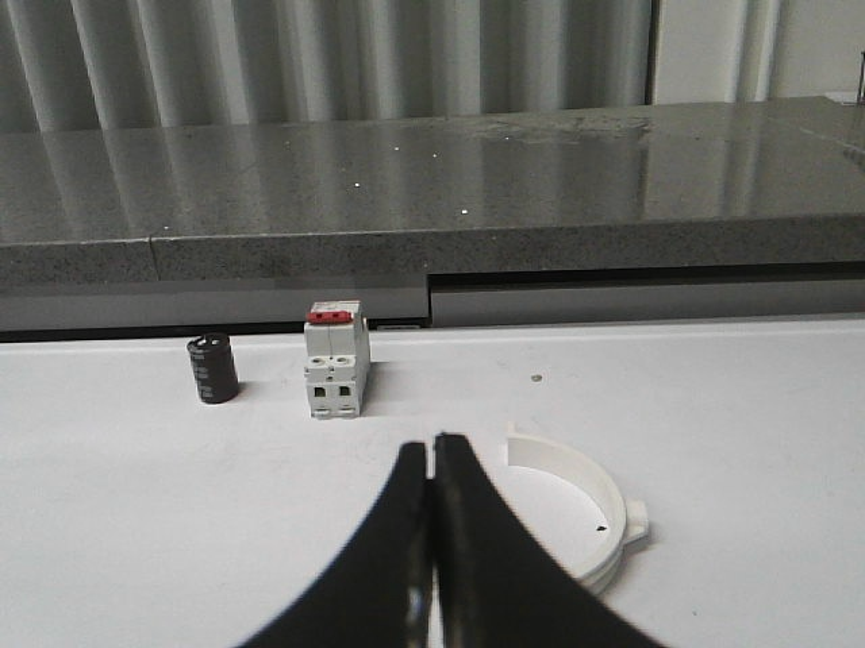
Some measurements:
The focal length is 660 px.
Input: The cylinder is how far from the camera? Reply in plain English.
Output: The image puts the cylinder at a depth of 48.6 cm.
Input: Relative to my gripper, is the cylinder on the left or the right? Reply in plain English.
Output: The cylinder lies to the gripper's left.
